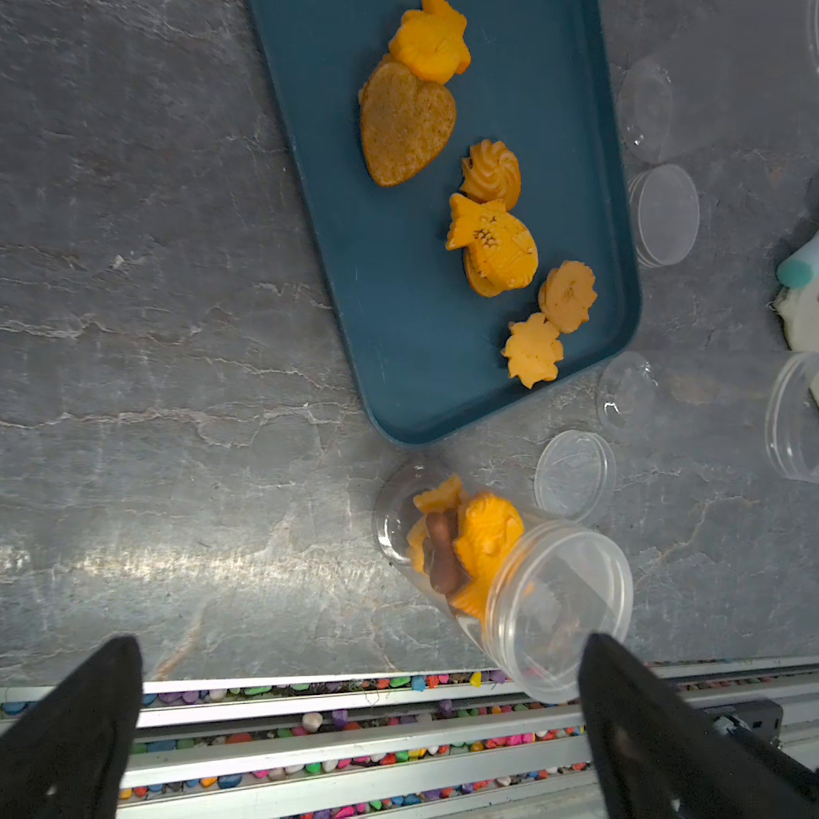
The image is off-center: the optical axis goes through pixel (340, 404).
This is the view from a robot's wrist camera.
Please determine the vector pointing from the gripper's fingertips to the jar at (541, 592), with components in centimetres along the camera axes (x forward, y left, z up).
7.6, -7.2, -1.5
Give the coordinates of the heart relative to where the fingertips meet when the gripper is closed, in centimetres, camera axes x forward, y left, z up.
13.2, -3.0, 18.7
